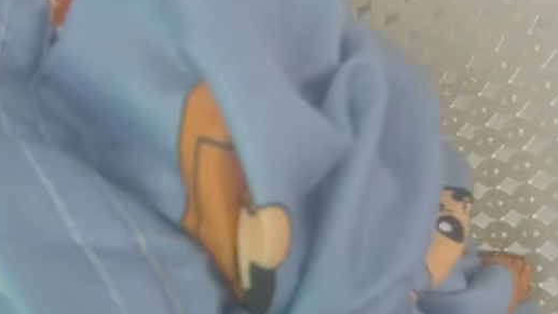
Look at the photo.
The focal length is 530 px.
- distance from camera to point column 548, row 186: 18.2 cm.
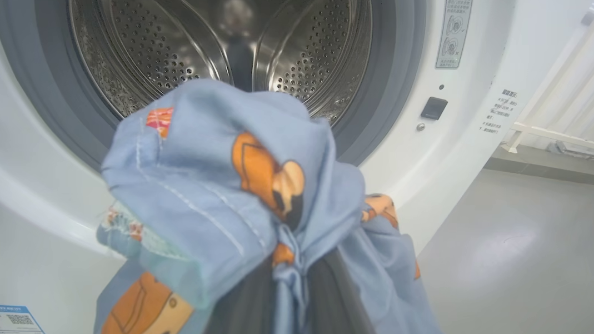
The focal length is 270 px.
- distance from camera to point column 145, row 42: 42.7 cm.
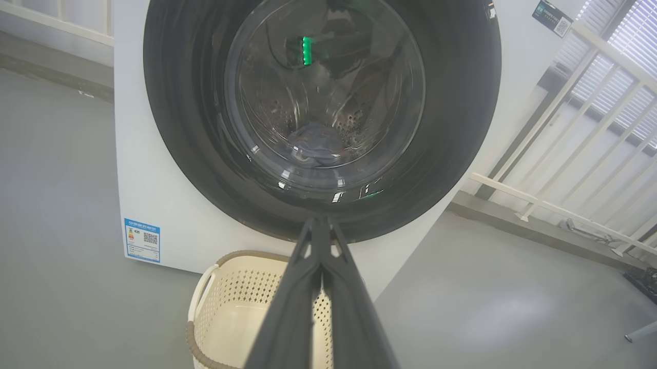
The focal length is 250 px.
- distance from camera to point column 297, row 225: 41.6 cm.
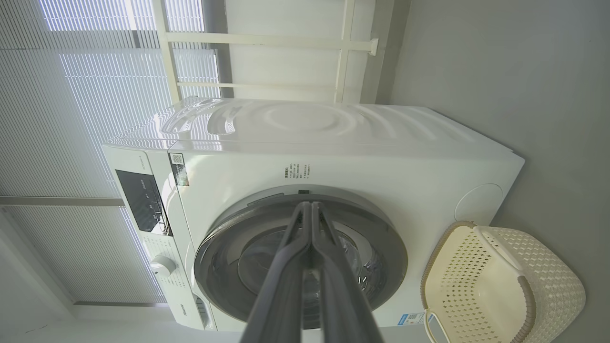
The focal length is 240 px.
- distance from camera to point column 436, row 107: 72.7 cm.
